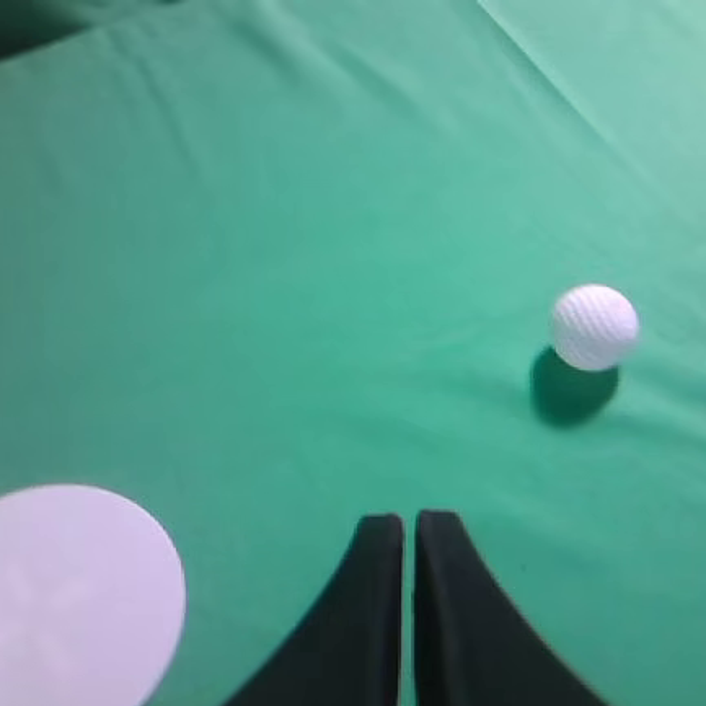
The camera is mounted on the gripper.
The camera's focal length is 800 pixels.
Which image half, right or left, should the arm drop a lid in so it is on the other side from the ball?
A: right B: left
B
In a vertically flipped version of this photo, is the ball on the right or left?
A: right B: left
A
